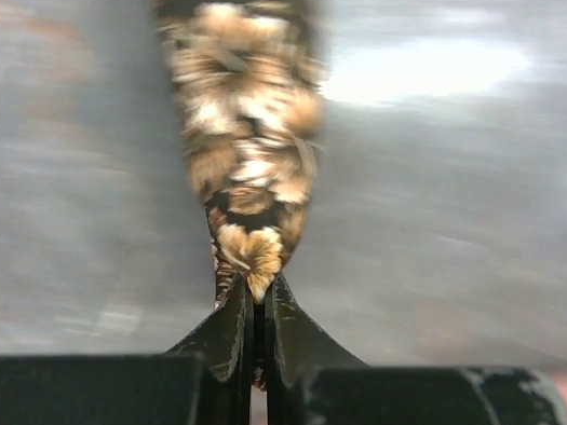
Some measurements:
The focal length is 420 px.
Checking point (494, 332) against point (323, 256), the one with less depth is point (323, 256).
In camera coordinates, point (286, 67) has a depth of 11.8 centimetres.
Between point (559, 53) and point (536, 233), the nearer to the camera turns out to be point (559, 53).
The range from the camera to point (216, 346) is 8.1 centimetres.
